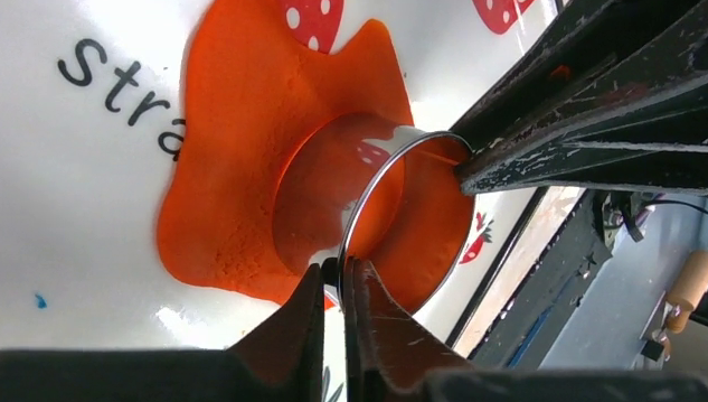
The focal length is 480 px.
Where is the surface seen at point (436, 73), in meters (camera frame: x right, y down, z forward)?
(0.034, -0.053, 0.203)

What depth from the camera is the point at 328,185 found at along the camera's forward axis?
0.15 metres

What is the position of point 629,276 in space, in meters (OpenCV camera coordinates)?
(0.312, 0.085, 0.552)

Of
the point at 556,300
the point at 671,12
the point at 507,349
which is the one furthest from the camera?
the point at 556,300

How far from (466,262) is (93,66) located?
214mm

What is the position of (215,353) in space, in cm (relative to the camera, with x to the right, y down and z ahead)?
(-1.0, 1.1, 3.5)

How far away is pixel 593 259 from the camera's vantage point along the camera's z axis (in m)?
0.42

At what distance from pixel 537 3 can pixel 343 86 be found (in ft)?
0.43

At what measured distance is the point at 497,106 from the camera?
0.518 ft

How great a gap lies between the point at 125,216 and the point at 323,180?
0.06 m

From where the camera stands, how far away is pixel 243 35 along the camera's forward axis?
13.6cm

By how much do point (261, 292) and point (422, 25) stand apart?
4.64 inches

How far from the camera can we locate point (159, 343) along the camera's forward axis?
147 millimetres

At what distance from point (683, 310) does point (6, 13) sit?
922 millimetres

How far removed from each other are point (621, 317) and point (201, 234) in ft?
1.96

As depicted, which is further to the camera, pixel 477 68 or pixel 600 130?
pixel 477 68

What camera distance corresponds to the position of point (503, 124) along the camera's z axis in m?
0.16

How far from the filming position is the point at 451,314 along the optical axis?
283 mm

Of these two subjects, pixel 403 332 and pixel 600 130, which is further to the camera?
pixel 600 130

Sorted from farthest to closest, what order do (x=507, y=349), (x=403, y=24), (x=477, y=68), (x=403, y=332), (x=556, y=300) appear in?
(x=556, y=300) > (x=507, y=349) > (x=477, y=68) > (x=403, y=24) > (x=403, y=332)

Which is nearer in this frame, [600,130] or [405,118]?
[600,130]

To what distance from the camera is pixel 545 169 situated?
0.15 m

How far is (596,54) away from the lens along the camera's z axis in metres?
0.14
